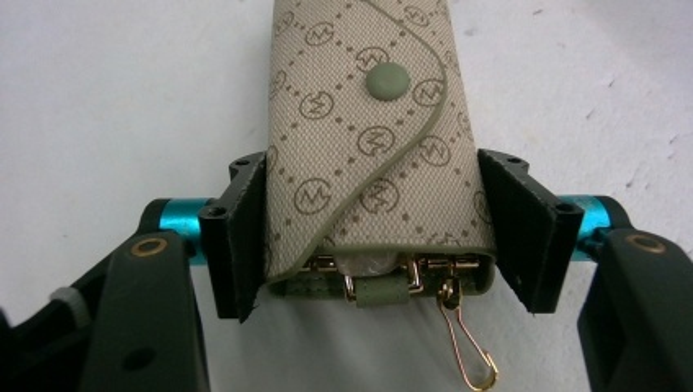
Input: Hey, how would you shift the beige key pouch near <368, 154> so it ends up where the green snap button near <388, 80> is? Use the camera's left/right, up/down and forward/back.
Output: right by 0.2 inches; up by 0.7 inches; forward by 0.1 inches
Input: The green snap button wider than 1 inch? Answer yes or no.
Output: no
